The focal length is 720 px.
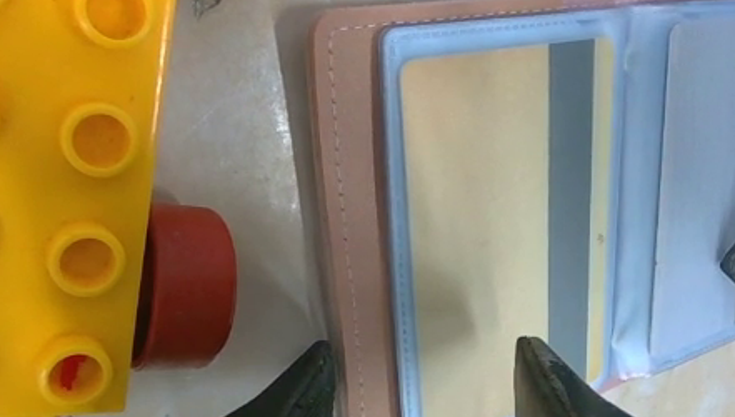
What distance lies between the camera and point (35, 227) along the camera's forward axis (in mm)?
95

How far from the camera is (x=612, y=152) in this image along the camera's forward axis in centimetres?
17.1

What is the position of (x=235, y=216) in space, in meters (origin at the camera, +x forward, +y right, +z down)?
(0.138, -0.024, 0.002)

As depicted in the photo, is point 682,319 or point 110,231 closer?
point 110,231

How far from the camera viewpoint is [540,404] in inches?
4.24

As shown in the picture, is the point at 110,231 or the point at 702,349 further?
the point at 702,349

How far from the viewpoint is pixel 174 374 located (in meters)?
0.139

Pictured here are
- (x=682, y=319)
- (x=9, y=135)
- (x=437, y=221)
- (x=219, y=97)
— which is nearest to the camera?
(x=9, y=135)

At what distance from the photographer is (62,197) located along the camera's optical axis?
0.314ft

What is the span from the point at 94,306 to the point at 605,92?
0.121m

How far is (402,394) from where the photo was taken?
158mm

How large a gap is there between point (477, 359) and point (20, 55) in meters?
0.113

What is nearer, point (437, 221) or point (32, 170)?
point (32, 170)

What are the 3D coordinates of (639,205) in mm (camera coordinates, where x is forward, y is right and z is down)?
(179, 69, -1)

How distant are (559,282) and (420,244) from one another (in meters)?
0.042

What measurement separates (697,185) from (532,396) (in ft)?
0.342

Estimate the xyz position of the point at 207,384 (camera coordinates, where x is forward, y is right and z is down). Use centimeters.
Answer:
(14.2, -3.1, 3.5)

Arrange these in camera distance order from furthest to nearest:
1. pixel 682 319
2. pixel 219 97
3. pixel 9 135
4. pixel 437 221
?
pixel 682 319 → pixel 437 221 → pixel 219 97 → pixel 9 135

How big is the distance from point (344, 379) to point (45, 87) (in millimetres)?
86

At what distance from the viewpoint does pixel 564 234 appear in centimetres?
16.9

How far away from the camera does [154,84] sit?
9.8cm

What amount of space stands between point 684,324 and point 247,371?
124mm

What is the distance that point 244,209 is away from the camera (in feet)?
0.454
